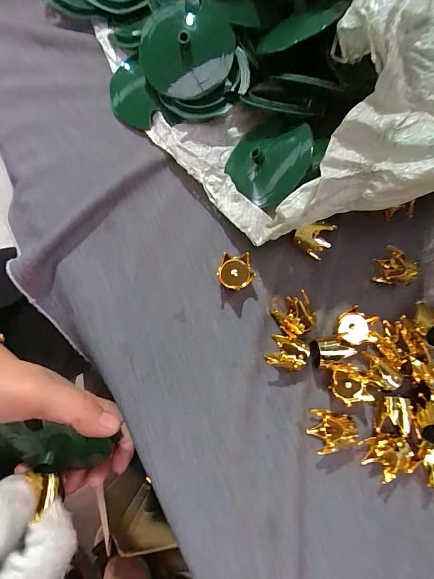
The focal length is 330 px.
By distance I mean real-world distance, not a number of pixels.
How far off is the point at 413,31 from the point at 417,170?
0.079 m

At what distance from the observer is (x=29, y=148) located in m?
0.278

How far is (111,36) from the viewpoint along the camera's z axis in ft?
0.972

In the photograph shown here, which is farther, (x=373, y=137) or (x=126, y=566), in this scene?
(x=126, y=566)

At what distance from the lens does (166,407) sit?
24.0cm

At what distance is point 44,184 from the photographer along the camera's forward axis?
0.892 feet

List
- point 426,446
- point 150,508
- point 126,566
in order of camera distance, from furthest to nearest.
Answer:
1. point 150,508
2. point 126,566
3. point 426,446

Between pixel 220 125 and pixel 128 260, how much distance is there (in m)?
0.143

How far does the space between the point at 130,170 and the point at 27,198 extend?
3.49 inches

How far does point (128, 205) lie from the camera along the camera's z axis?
0.270 meters

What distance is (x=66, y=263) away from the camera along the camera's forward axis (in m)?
0.255

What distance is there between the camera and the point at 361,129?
0.608ft

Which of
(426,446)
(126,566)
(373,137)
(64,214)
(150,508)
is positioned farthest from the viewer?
(150,508)

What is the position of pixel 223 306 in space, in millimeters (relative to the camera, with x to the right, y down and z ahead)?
(5, 13, 256)

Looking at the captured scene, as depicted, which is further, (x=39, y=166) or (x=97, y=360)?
(x=39, y=166)

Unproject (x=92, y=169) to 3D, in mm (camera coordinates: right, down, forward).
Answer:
(-107, -102, 278)

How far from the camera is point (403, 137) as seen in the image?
0.600 feet

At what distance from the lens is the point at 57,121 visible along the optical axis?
287mm

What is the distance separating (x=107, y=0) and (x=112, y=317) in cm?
28.7

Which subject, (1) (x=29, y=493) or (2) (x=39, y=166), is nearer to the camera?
(1) (x=29, y=493)

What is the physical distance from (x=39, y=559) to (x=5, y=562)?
20 mm

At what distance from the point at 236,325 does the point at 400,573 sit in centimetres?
20.1

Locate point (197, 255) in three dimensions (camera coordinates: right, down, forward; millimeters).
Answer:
(-16, -28, 264)
